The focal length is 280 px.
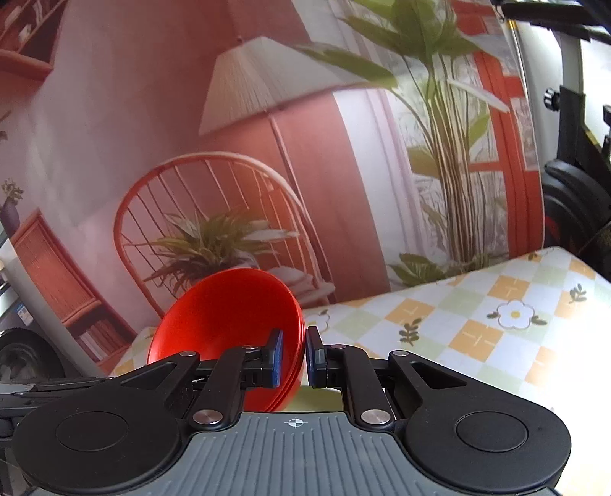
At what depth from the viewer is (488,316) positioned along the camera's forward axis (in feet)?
1.03

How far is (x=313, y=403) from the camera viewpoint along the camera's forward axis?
0.28m

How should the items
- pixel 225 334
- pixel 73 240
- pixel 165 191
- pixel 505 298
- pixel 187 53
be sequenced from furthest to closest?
pixel 73 240
pixel 165 191
pixel 187 53
pixel 505 298
pixel 225 334

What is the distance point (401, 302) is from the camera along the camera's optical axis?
422mm

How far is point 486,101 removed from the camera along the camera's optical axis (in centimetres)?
37.0

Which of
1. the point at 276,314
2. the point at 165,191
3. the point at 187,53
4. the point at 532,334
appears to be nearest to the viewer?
the point at 276,314

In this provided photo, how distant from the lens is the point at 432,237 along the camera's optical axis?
522mm

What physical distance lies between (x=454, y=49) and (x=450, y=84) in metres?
0.07

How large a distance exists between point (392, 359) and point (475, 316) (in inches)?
12.77

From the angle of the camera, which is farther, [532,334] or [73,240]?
[73,240]

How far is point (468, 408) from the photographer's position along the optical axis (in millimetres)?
53

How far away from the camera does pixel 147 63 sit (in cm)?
35.4

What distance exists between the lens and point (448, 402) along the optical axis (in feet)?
0.19

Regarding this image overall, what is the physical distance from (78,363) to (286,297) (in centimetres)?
166.1

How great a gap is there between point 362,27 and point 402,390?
512 millimetres

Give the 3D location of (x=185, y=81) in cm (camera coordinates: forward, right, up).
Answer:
(37.9, -17.7, 30.8)

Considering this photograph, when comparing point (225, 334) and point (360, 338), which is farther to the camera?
point (360, 338)

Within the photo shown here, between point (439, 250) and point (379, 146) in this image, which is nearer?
point (379, 146)

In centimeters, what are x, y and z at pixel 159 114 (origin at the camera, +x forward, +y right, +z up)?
(40.6, -23.0, 26.4)

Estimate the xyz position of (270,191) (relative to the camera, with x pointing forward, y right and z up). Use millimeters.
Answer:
(496, -38, 134)

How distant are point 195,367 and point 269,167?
0.43 metres

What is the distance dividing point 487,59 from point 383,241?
439mm

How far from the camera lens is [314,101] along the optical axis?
0.41 meters
